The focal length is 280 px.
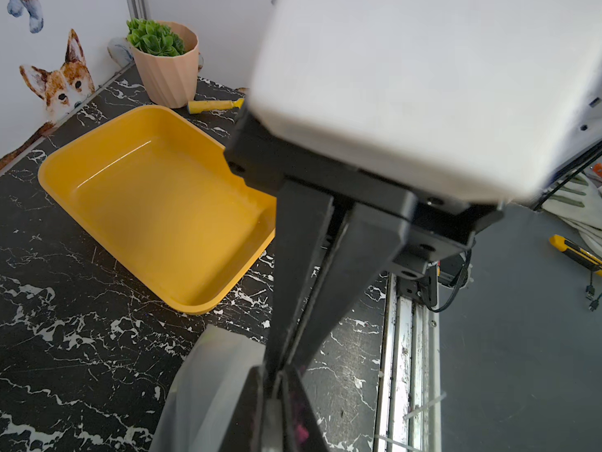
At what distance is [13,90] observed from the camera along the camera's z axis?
1.404ft

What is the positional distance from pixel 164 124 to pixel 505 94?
0.576 metres

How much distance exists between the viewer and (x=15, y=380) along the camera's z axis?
0.307m

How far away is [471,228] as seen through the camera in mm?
107

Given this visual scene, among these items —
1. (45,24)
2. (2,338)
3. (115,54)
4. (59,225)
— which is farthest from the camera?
(115,54)

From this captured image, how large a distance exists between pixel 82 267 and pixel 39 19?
418 millimetres

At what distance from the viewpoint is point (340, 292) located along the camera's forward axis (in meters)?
0.096

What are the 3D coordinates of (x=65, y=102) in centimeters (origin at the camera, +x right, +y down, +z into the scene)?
(-49.6, -24.4, 53.2)

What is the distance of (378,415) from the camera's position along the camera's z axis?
0.406 m

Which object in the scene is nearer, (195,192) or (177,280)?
(177,280)

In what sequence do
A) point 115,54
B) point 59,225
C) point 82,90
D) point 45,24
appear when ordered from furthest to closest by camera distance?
1. point 115,54
2. point 82,90
3. point 45,24
4. point 59,225

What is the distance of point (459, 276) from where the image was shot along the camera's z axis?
520mm

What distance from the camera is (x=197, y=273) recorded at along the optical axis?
427mm

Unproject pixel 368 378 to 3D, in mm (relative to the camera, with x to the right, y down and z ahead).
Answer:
(98, 214, 427)

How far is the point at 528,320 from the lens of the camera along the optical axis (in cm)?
55.2

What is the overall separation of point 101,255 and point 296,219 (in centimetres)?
44.4

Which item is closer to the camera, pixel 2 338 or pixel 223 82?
pixel 2 338

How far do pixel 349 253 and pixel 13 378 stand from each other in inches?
18.04

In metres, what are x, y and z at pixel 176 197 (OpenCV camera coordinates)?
(-0.229, -0.049, 0.485)

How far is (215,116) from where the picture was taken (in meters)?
0.619

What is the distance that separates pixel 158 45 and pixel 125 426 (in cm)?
58.9

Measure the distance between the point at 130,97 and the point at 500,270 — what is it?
2.822 feet
